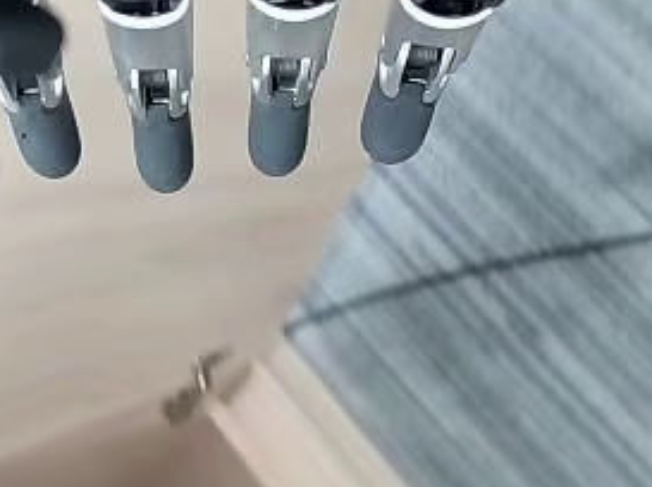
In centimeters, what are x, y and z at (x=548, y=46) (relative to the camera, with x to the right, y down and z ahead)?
(16.9, -15.5, 70.1)

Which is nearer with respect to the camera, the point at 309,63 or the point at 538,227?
the point at 309,63

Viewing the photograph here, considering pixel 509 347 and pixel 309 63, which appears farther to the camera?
pixel 509 347

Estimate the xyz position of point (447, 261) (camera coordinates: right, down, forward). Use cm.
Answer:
(10.9, 1.9, 77.0)

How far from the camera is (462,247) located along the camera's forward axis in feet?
2.499

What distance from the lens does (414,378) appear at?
802 millimetres

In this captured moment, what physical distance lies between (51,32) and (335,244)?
0.756 metres

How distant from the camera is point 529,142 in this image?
2.362ft

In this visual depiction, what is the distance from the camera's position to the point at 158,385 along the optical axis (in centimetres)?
71.9

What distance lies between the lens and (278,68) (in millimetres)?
176

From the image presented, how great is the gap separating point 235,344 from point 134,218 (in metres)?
0.330

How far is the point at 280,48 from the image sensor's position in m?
0.168

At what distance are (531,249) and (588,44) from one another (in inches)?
6.63

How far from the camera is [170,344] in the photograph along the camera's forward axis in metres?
0.680

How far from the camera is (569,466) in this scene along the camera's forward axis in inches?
29.33

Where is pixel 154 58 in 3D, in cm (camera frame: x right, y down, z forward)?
(-3.1, -3.4, 13.9)

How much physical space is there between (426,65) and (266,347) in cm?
69.4

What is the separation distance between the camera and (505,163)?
2.401 feet

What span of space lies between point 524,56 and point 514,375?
0.921 ft

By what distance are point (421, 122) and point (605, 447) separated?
2.024ft
